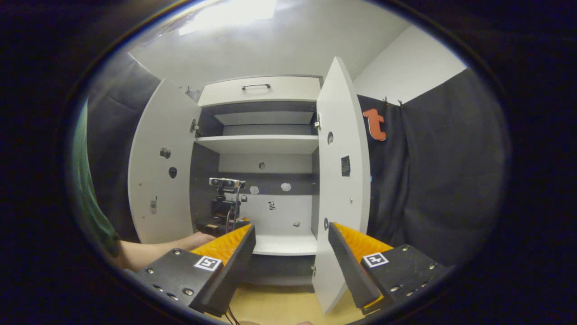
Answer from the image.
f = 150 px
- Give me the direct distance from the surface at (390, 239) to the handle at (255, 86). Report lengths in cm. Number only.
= 144.3
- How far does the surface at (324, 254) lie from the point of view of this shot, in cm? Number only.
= 35.0
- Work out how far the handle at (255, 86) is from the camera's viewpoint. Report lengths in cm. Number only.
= 50.6
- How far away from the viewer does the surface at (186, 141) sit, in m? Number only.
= 0.425
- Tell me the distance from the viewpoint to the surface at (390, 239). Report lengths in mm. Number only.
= 796
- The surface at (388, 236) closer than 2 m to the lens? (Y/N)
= Y
